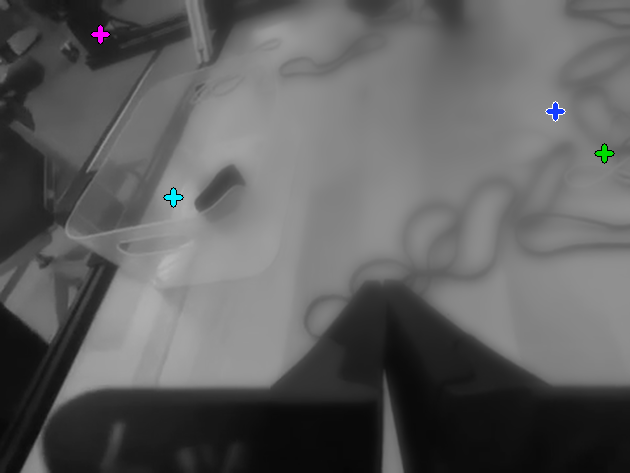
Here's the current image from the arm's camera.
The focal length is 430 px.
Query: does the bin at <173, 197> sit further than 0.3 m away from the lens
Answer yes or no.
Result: yes
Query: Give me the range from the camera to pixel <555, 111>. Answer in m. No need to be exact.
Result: I'd say 0.32 m.
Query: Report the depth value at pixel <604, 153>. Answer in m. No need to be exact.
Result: That's 0.28 m.
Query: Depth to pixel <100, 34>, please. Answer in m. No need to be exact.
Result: About 0.70 m.
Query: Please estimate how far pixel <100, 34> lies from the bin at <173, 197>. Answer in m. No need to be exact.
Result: Close to 0.44 m.
